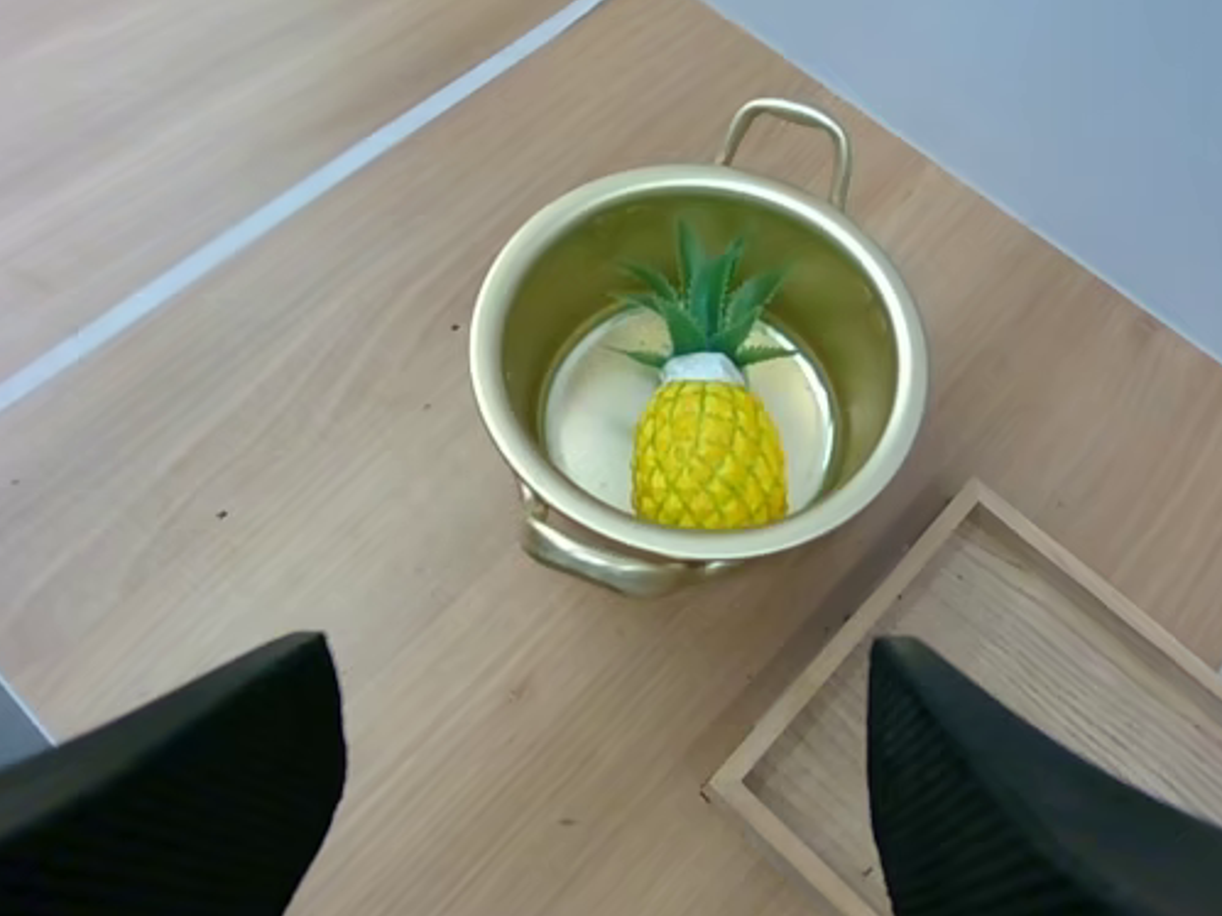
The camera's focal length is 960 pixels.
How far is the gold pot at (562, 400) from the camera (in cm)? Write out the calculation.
True size ≈ 16.5 cm
Edges: (494, 437), (898, 274)
Size in the image = √((898 - 494)² + (437 - 274)²) = 436 px
Distance from the camera = focal length · true size / size in the image = 960 · 16.5 / 436 = 36.3 cm
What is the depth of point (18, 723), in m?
0.332
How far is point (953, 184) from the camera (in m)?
0.487
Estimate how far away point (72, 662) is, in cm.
34.3
